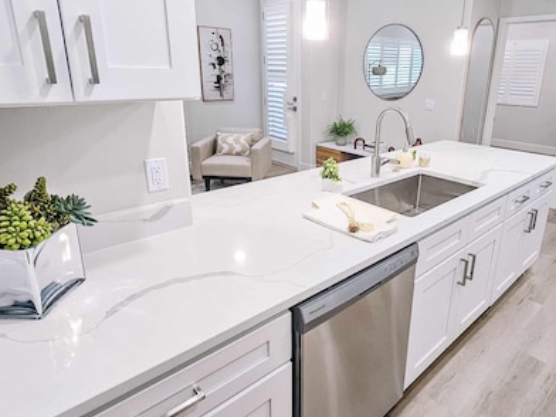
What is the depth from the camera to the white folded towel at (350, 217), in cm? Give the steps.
Opposite edges: (311, 202), (395, 230)
Physical size parallel to the image plane: about 36.3 cm
Size in the image = sqrt((395 - 311)^2 + (230 - 202)^2) = 89 px
Focal length: about 370 px
Depth = focal length * physical size / size in the image = 370 * 36.3 / 89 = 150.9 cm
